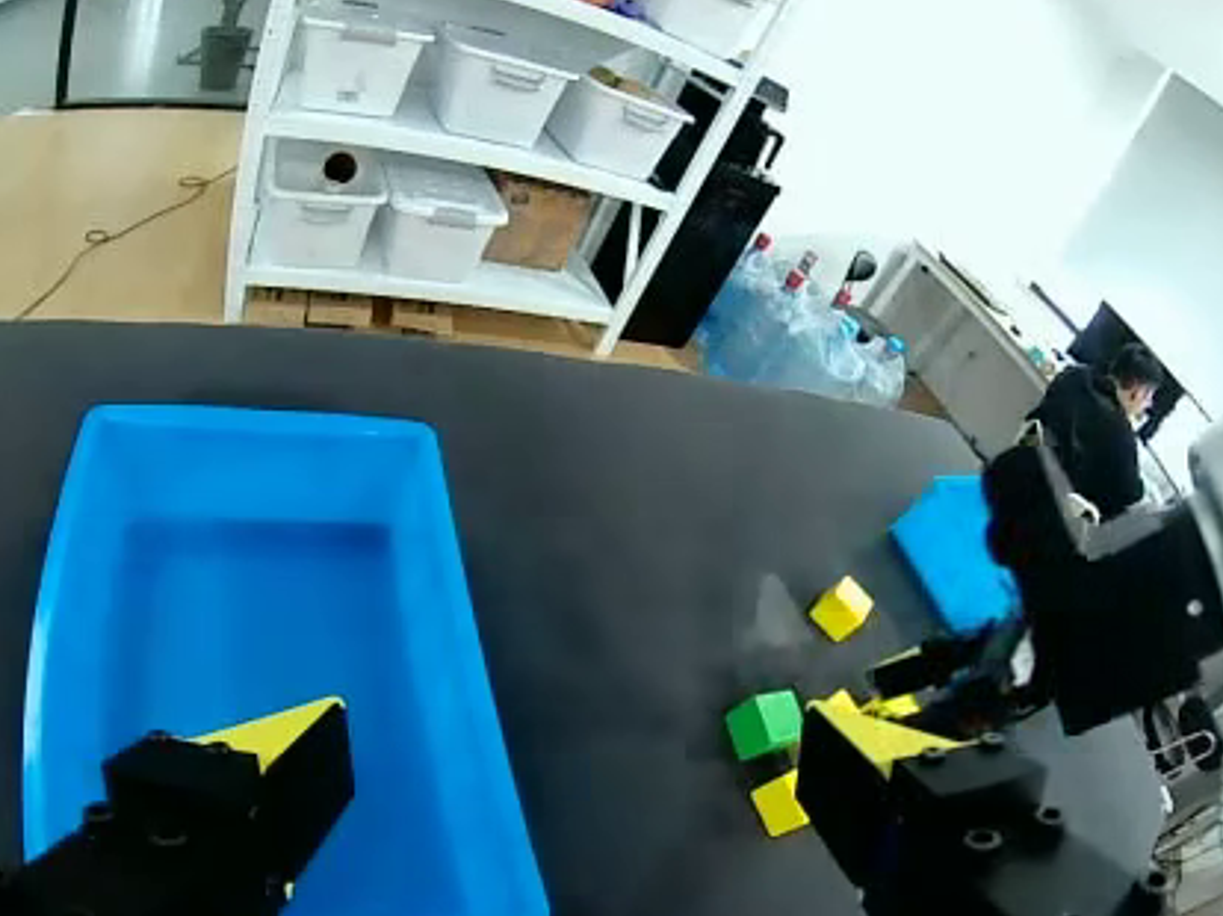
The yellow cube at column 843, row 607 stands 3.3 centimetres high.
